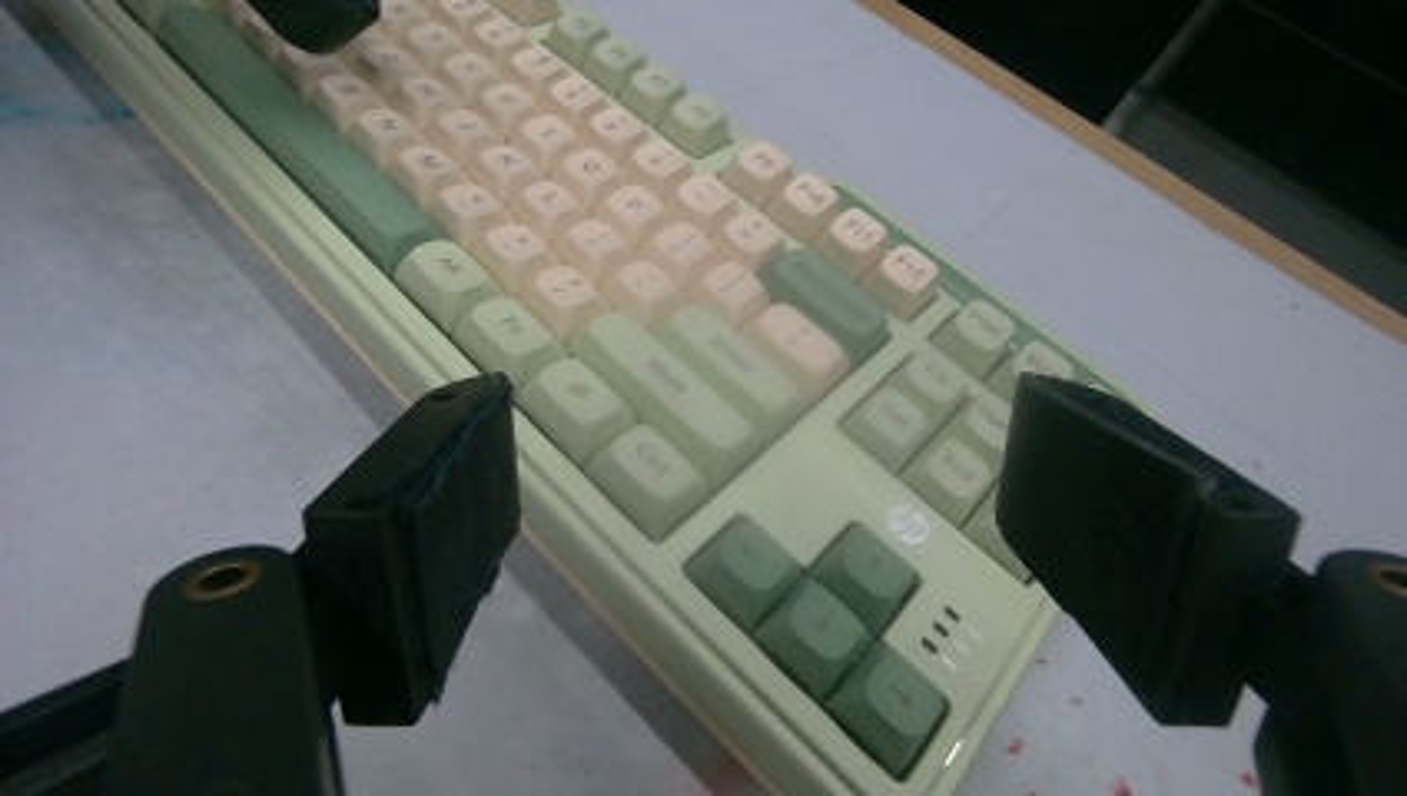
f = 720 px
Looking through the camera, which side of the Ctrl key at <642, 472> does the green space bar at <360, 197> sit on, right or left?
left
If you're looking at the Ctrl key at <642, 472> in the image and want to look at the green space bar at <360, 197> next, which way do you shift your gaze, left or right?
left
